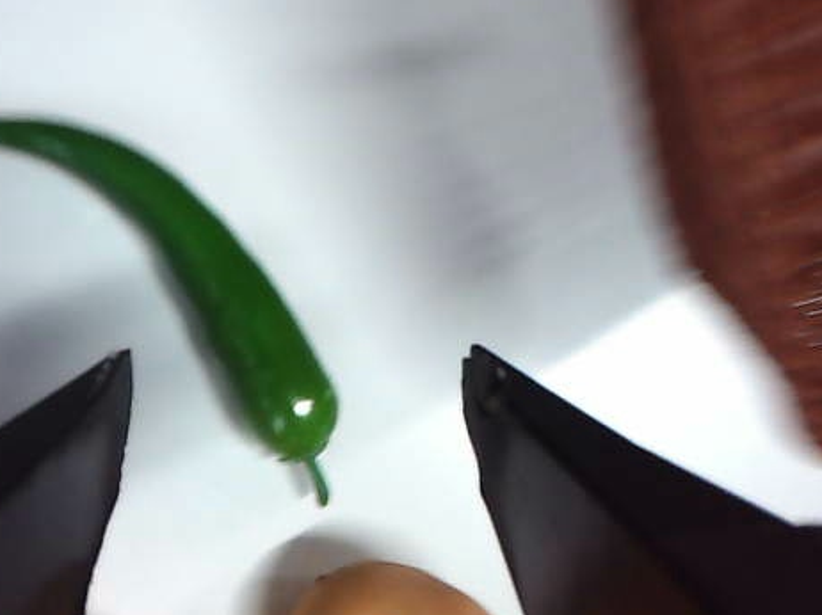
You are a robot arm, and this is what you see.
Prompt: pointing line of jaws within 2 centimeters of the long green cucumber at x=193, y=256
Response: No

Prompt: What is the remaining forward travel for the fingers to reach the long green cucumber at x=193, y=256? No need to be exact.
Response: ~14 centimeters

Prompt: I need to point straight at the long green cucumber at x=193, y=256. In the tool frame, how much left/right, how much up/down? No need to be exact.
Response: Left: 4 centimeters; down: 4 centimeters

